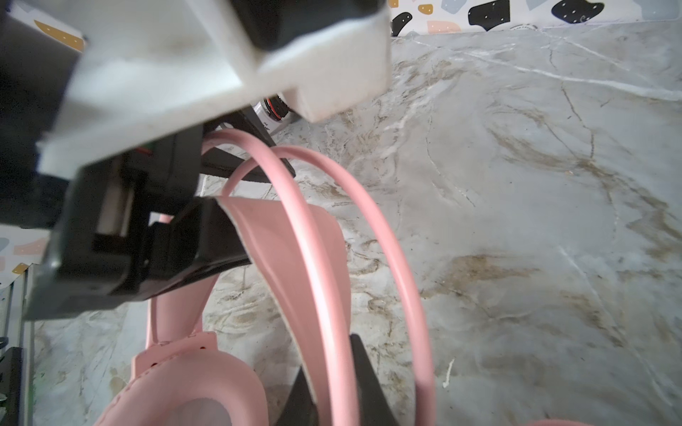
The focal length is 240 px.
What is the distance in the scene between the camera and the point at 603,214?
0.177 metres

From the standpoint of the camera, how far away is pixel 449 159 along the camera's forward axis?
25.1cm

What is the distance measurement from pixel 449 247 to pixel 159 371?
0.694ft

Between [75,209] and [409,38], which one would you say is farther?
[409,38]

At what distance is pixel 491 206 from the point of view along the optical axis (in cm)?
20.9

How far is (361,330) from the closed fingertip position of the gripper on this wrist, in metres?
0.110

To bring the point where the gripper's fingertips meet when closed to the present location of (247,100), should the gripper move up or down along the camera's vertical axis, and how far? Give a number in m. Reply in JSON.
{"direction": "up", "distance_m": 0.074}

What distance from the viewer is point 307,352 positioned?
68 mm

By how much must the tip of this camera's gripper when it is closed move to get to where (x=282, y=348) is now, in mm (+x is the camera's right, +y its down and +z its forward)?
(-46, 63, 116)

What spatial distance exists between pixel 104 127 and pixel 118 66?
18 mm

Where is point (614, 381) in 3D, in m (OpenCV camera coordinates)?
(0.155, 0.089, 0.134)

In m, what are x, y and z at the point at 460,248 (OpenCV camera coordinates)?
(0.104, 0.030, 0.200)

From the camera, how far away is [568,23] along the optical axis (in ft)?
1.037

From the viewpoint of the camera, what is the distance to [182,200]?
0.268 feet

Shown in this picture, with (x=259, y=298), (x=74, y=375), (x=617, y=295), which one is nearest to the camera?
(x=617, y=295)

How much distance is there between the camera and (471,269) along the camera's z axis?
7.43 inches

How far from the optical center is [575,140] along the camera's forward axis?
0.213 meters

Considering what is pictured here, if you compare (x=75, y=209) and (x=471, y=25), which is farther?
(x=471, y=25)

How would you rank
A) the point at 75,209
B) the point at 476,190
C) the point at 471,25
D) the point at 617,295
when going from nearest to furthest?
the point at 75,209 → the point at 617,295 → the point at 476,190 → the point at 471,25

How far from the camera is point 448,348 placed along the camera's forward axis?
16.8 centimetres

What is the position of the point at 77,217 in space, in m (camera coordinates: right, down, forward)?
(-0.066, 0.002, 0.061)

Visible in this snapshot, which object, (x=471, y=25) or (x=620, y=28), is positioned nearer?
(x=620, y=28)

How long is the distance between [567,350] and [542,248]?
0.210 feet

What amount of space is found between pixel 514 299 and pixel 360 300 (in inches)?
4.43

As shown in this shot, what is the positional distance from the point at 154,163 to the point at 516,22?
48.4 cm

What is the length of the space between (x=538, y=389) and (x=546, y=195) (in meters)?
0.136

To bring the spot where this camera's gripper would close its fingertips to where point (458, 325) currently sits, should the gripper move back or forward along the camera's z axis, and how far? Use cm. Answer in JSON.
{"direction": "forward", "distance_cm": 7.9}
